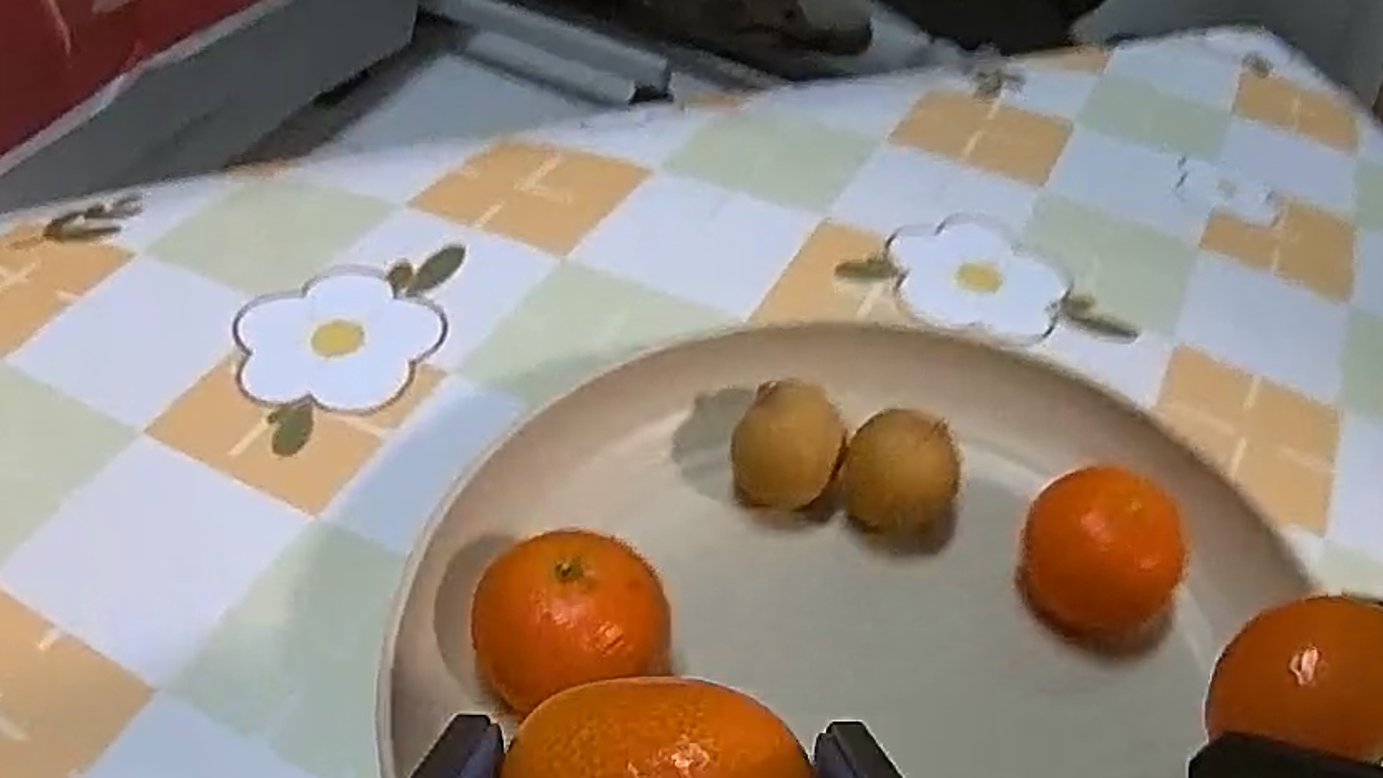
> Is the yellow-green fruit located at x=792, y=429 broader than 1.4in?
No.
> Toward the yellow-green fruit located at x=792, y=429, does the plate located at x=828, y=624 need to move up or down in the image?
Up.
